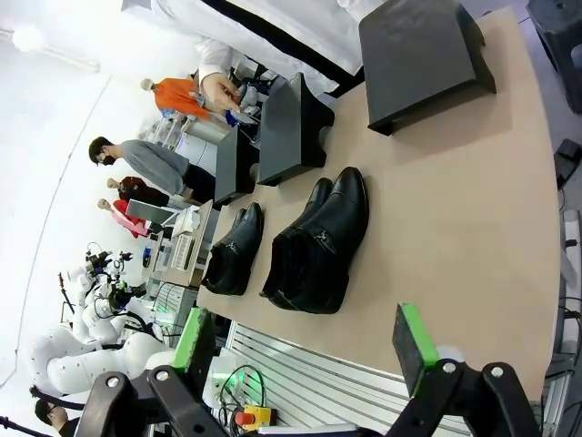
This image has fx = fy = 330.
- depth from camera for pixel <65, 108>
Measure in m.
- Maybe 4.302 m.
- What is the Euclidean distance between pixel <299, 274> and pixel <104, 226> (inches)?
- roughly 194.8 in
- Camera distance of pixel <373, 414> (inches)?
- It's 21.7 in away.
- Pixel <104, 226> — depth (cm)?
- Somewhere near 453.1 cm.
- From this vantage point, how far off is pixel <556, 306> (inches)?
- It's roughly 10.2 in from the lens.
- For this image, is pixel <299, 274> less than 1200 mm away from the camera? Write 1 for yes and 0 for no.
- 1
